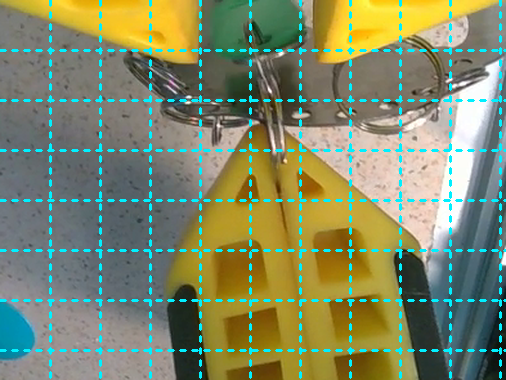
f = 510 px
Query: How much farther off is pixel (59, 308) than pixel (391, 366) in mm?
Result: 289 mm
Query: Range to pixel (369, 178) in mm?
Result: 299 mm
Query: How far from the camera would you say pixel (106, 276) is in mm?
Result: 361 mm
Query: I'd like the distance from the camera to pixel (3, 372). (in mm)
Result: 434 mm
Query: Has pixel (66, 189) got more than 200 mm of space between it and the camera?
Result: yes
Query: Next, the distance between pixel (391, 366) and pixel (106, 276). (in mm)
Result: 299 mm
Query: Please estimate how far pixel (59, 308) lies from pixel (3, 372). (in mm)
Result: 111 mm
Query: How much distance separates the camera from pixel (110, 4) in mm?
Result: 73 mm
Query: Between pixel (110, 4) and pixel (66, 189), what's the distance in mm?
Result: 273 mm
